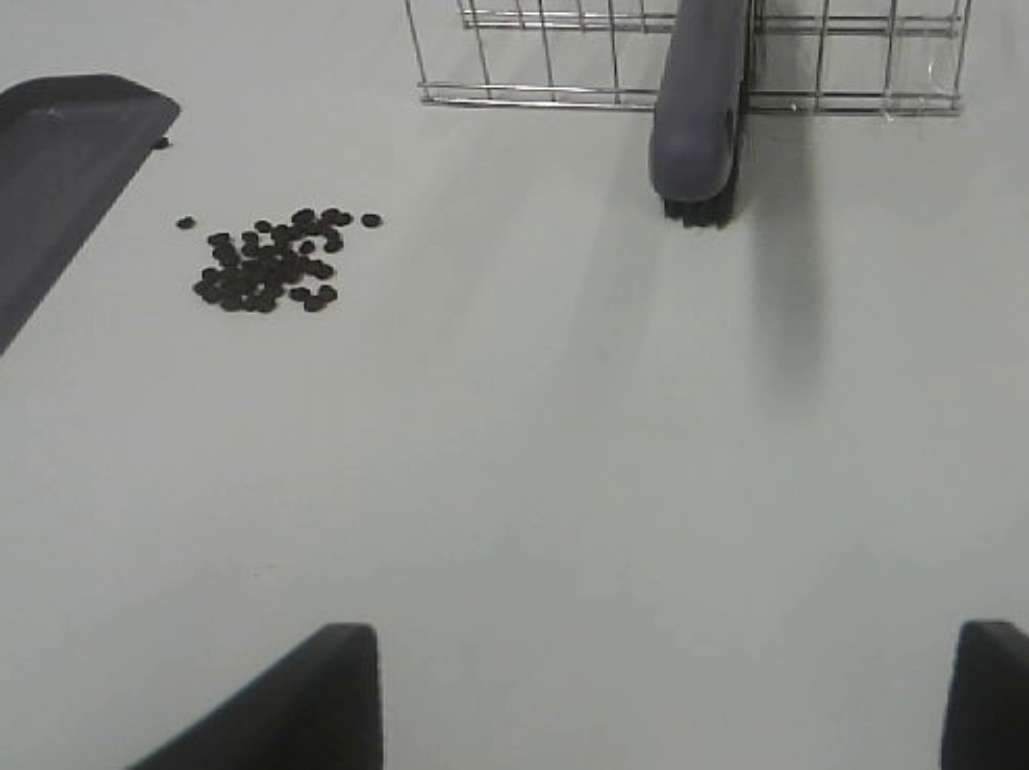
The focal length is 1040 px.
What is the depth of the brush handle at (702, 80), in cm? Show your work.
Real size ≈ 2.7 cm
Edges: (663, 76), (739, 85)
Size in pixels = √((739 - 663)² + (85 - 76)²) = 77 px
Depth = focal length · real size / size in pixels = 1040 · 2.7 / 77 = 36.5 cm
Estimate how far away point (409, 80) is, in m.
0.610
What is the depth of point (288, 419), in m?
0.451
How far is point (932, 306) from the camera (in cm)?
47.2
